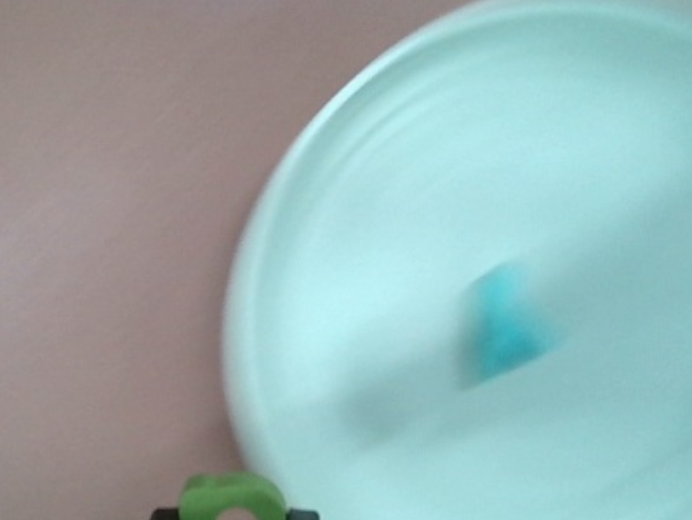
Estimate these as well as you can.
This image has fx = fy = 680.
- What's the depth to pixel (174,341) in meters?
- ~0.22 meters
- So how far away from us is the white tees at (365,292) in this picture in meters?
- Can't see any white tees
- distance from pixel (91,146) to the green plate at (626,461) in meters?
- ~0.21 meters
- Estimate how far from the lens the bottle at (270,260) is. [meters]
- Not found
